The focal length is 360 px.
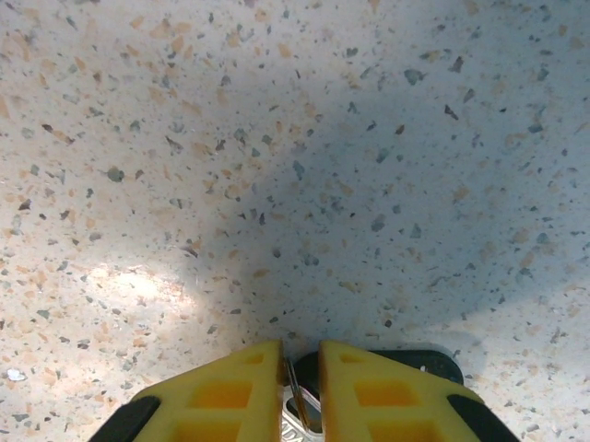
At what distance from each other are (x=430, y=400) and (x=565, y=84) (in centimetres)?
7.5

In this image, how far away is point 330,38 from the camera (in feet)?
0.252

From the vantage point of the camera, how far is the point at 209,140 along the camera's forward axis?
3.20 inches

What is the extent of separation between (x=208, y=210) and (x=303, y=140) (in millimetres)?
28

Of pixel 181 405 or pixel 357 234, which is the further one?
pixel 357 234

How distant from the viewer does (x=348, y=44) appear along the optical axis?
0.253 ft

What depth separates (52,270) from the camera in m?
0.088

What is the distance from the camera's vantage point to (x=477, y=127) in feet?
0.272

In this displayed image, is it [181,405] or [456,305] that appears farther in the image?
[456,305]

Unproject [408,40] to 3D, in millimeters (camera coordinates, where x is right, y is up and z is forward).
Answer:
(24, 40, 77)

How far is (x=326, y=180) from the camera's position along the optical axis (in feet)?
0.278

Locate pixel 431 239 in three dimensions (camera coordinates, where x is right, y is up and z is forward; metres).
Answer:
(0.034, -0.004, 0.090)

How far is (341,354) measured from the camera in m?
0.082

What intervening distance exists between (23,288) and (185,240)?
0.043 m

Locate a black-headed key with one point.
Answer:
(406, 362)

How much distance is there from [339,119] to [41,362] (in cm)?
9.9

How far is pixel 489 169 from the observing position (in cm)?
8.6
